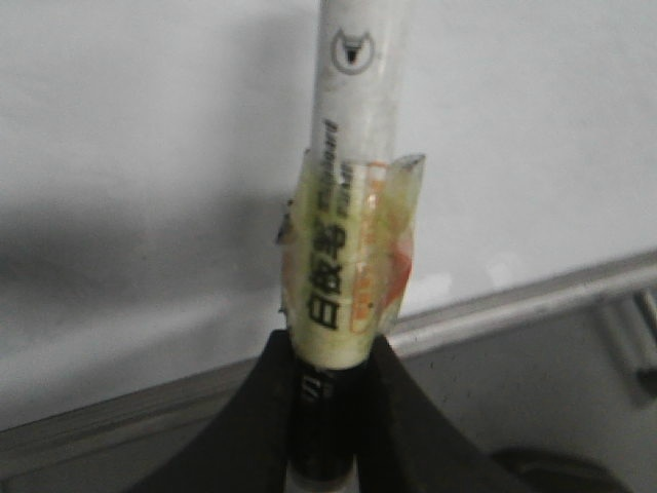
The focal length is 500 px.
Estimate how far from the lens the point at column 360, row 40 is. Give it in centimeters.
roughly 8 centimeters
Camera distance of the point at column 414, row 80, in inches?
roughly 6 inches
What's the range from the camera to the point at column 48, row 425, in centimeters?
roughly 17 centimeters
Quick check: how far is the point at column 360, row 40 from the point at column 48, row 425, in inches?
roughly 6 inches
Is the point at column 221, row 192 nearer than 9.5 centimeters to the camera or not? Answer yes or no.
no
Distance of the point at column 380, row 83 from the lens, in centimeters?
roughly 8 centimeters
